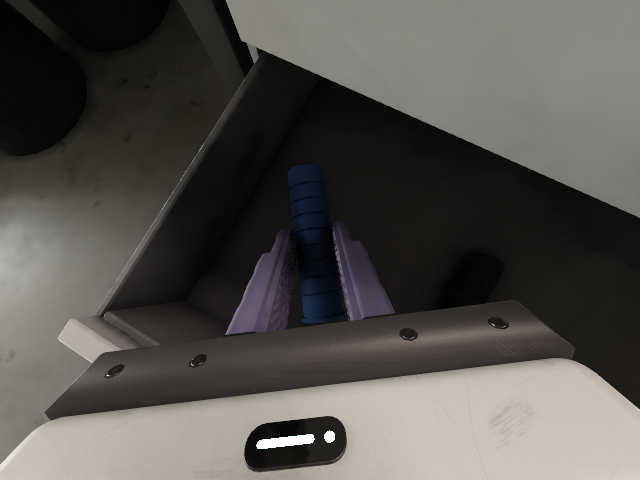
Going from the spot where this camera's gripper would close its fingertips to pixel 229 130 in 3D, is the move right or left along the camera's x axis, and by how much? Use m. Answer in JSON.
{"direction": "left", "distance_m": 0.064}

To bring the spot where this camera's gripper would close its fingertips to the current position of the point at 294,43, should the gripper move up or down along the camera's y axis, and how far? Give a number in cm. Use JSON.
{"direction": "up", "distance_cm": 11.3}

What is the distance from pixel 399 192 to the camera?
26.8 cm

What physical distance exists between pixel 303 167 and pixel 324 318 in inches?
4.47

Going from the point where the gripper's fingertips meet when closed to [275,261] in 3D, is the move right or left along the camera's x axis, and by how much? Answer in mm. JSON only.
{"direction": "left", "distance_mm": 21}

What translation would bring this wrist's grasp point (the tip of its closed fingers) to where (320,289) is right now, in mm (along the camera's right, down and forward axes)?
(5, 37, -25)

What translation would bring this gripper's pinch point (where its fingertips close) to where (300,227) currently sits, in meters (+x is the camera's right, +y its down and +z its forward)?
(-0.010, -0.008, -0.015)

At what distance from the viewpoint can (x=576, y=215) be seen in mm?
254

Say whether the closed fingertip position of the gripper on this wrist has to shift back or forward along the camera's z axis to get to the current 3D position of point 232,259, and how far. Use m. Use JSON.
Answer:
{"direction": "forward", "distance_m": 0.058}

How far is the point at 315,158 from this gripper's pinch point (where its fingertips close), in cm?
11.2

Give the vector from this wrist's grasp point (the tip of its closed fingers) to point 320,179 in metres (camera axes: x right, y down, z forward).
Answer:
(0.005, -0.047, -0.007)

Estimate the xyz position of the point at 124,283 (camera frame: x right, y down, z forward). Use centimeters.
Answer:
(-13.1, 2.9, 17.1)

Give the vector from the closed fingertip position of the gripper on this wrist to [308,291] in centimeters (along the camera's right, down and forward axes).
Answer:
(-0.4, 3.9, -2.3)

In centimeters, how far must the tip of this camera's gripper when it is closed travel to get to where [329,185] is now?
8.7

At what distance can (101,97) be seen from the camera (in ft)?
3.284

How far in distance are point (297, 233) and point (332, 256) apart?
3.2cm

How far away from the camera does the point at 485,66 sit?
10.8cm

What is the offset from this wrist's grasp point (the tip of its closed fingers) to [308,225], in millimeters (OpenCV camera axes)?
(-4, -10, -18)

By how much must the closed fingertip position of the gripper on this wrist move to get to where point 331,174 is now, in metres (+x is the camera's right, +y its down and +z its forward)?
(0.017, -0.069, 0.066)

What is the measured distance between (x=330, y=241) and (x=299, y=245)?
0.024 metres
